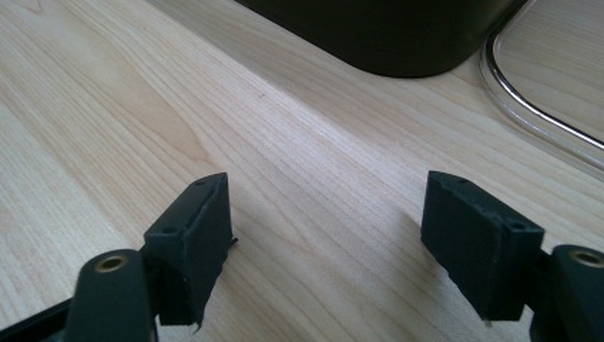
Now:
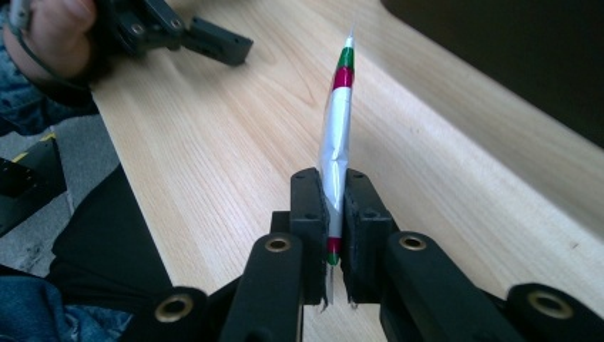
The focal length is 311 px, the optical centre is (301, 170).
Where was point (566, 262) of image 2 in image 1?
[255, 109]
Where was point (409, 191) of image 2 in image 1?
[126, 75]
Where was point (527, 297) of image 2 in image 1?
on the gripper
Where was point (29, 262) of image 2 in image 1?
out of view
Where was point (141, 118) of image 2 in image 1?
out of view
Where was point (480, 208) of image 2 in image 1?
[191, 80]
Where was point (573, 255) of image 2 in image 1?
[261, 103]
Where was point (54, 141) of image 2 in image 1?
out of view
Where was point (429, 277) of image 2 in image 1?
on the gripper
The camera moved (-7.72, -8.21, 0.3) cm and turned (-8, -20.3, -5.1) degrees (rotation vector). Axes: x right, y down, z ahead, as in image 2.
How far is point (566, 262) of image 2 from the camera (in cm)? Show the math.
Same point in image 1: (255, 109)
Lens distortion: small
Without the rotation = (255, 109) rotated by (8, 20.3, 5.1) degrees = (375, 62)
Disparity in y = 62 - 262 = -200 px
Pixels from centre = 62 - 170 = -108 px
Depth = (focal length * move down - pixels from centre * move ahead) / disparity = (311 * (-8.21) - (-108) * 0.3) / (-200) = (-2553.31 - (-32.4)) / (-200) = -2520.91 / (-200) = 12.6 cm
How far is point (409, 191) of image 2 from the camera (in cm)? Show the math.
Same point in image 1: (126, 75)
Lens distortion: small
Without the rotation = (126, 75) rotated by (8, 20.3, 5.1) degrees = (256, 30)
Disparity in y = 30 - 191 = -161 px
Pixels from centre = 30 - 170 = -140 px
Depth = (focal length * move down - pixels from centre * move ahead) / disparity = (311 * (-8.21) - (-140) * 0.3) / (-161) = (-2553.31 - (-42)) / (-161) = -2511.31 / (-161) = 15.6 cm
